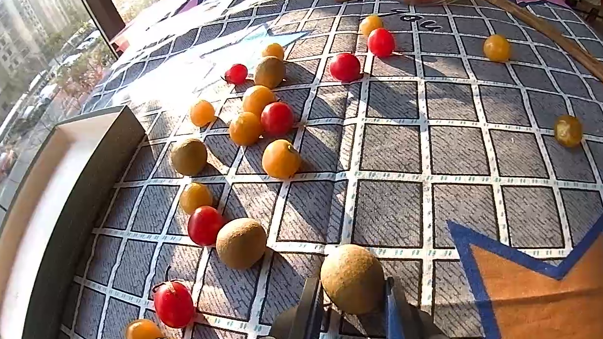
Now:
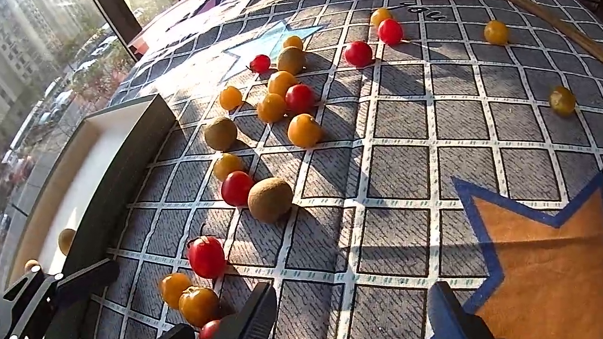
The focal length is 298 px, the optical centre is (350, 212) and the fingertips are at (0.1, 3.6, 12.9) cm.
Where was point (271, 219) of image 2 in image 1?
[242, 267]
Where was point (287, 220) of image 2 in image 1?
[261, 267]
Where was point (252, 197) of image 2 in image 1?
[221, 243]
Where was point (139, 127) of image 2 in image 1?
[106, 141]
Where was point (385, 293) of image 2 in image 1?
out of view
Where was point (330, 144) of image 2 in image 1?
[310, 176]
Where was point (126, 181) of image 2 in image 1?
[92, 201]
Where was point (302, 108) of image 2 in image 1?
[280, 131]
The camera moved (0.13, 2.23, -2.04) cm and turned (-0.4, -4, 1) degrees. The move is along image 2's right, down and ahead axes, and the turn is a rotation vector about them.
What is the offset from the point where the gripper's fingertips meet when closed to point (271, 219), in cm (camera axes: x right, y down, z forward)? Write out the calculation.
In image 1: (242, 267)
Lens distortion: too large to triangulate
Depth ≈ 15.8 cm
Right of the camera = (x − centre x) × depth ÷ focal length = (271 − 350) × 15.8 ÷ 298 = -4.2 cm
Down from the camera = (y − centre y) × depth ÷ focal length = (219 − 212) × 15.8 ÷ 298 = 0.4 cm
Offset = (right, down, depth) − fingertips = (-4.2, 0.4, 15.8) − (0.1, 3.6, 12.9) = (-4.3, -3.2, 2.9) cm
Between the fingers? no
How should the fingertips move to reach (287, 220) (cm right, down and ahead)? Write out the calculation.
In image 1: (261, 267)
Lens distortion: small
Without the rotation = (261, 267) rotated by (0.4, 4, -1) degrees = (284, 265)
Shift in y = 265 − 220 = 45 px
Pixels from centre = 265 − 212 = 53 px
Depth = (focal length × move down − pixels from centre × move ahead) ÷ shift = (298 × 2.23 − 53 × (-2.04)) ÷ 45 = (664.54 − (-108.12)) ÷ 45 = 772.66 ÷ 45 = 17.2 cm
Right of the camera = (x − centre x) × depth ÷ focal length = (287 − 350) × 17.2 ÷ 298 = -3.6 cm
Down from the camera = (y − centre y) × depth ÷ focal length = (220 − 212) × 17.2 ÷ 298 = 0.5 cm
Offset = (right, down, depth) − fingertips = (-3.6, 0.5, 17.2) − (0.1, 3.6, 12.9) = (-3.7, -3.1, 4.3) cm
Between the fingers? no
